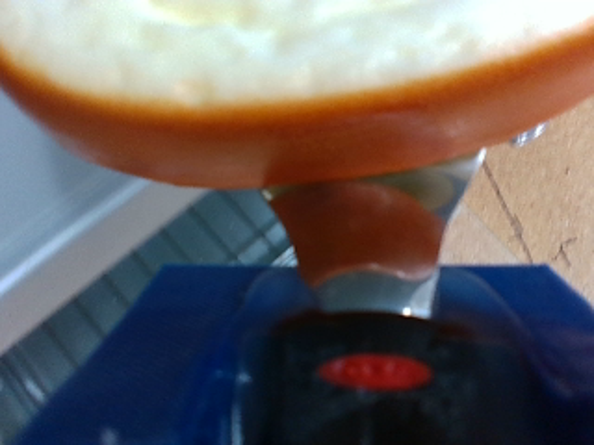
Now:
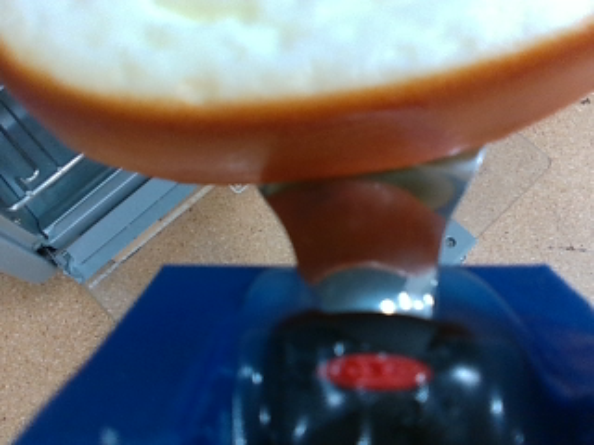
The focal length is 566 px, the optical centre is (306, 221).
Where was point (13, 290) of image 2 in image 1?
out of view
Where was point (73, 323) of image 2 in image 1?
out of view
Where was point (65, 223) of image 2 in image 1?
out of view
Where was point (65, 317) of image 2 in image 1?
out of view
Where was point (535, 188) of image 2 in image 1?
out of view
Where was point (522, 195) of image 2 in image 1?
out of view
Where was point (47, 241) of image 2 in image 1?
out of view
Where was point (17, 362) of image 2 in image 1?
out of view
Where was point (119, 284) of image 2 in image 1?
out of view
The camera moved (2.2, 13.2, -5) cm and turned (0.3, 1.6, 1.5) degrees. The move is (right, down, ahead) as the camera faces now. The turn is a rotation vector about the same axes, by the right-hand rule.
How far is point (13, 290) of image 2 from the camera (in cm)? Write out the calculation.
Same point in image 1: out of view, so can't triangulate
Depth ≈ 42.6 cm
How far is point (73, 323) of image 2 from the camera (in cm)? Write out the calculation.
Same point in image 1: out of view, so can't triangulate
Depth ≈ 41.8 cm
